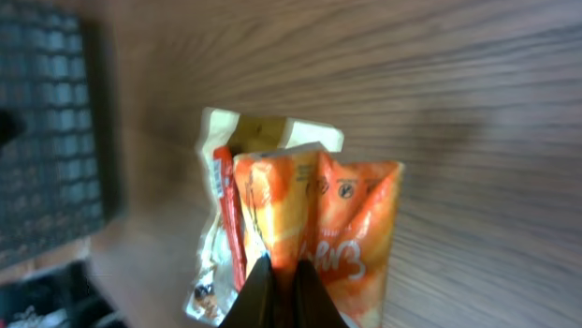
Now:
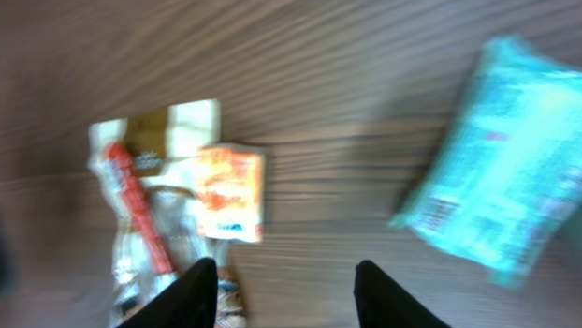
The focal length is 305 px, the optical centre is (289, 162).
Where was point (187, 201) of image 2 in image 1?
hidden
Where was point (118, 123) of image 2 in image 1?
[230, 116]
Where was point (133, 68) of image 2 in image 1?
[260, 65]
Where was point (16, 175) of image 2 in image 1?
[141, 129]
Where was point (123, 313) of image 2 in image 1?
[196, 296]
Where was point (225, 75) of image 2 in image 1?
[364, 107]
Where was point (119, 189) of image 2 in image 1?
[216, 193]
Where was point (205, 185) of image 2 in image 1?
hidden
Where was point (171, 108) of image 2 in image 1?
[289, 121]
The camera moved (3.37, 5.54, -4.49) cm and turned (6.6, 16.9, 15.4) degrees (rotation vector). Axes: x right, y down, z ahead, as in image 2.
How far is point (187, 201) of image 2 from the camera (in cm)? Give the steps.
In image 1: hidden, so can't triangulate
Depth by eye ≈ 26.8 cm
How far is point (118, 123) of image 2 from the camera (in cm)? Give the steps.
In image 1: (230, 116)
Lens distortion: small
With the camera's turn undone = (230, 116) rotated by (-6.6, -16.9, -15.4) degrees = (123, 180)
Parallax in y = 180 - 123 = 57 px
Pixels from centre = 180 - 162 = 18 px
Depth = (focal length · move down - pixels from centre · move ahead) / parallax = (305 · 5.54 - 18 · (-4.49)) / 57 = (1689.7 - (-80.82)) / 57 = 1770.52 / 57 = 31.1 cm
